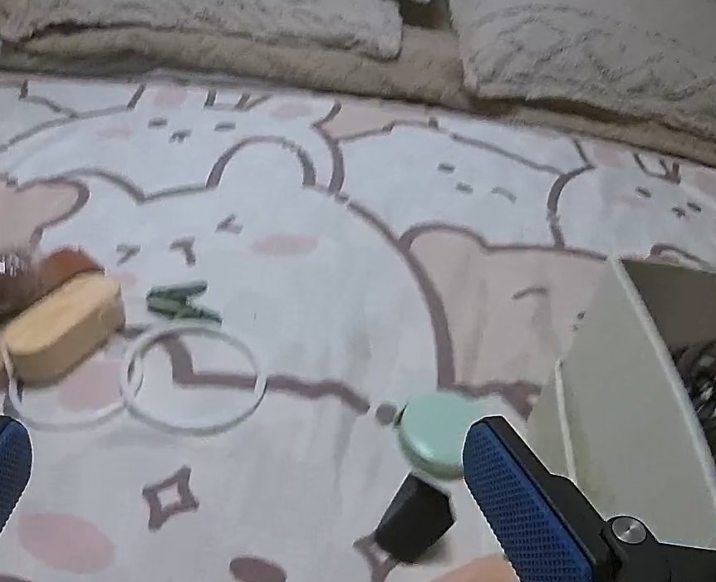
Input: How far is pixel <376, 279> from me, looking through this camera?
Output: From the lens, pixel <376, 279> is about 365mm away.
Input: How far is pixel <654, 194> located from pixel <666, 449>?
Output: The 3D distance between pixel <654, 194> and pixel <666, 449> comes to 532mm.
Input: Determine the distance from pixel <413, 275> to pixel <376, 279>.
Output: A string stretched from pixel <413, 275> to pixel <376, 279> would measure 30mm.
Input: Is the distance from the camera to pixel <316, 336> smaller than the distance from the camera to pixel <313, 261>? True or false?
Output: true
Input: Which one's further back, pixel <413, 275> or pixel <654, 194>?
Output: Checking pixel <413, 275> against pixel <654, 194>, the farther from the camera turns out to be pixel <654, 194>.
